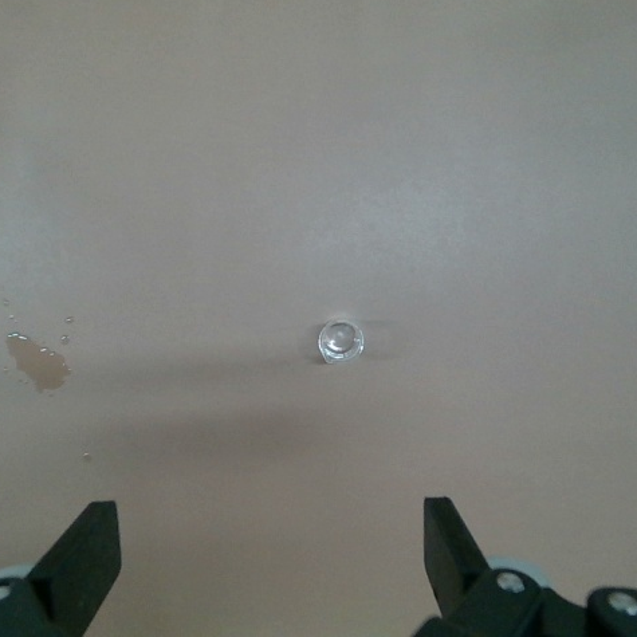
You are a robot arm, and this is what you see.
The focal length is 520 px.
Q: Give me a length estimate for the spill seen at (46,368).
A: Around 3.6 in long.
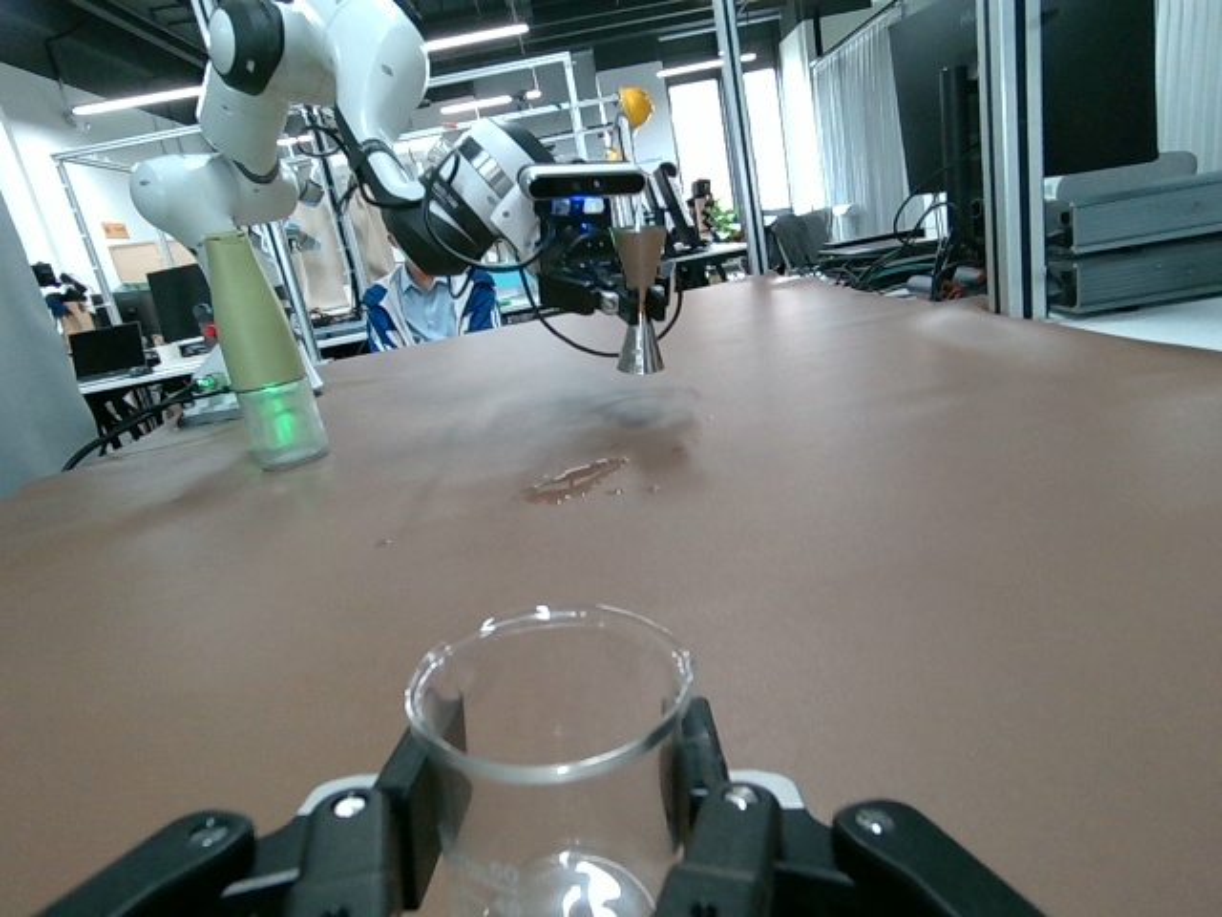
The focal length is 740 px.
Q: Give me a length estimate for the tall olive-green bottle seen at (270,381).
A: Around 9.0 in long.
